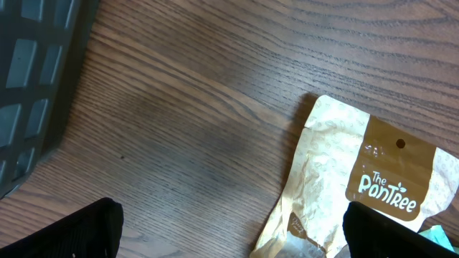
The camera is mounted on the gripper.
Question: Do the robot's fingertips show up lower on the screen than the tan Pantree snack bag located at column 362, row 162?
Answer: yes

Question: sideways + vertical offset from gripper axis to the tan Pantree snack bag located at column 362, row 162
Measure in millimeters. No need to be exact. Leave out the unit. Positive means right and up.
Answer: [99, -26]

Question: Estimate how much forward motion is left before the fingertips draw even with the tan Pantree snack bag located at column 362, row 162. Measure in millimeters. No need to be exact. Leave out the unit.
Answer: 74

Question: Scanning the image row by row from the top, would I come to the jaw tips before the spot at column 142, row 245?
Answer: yes

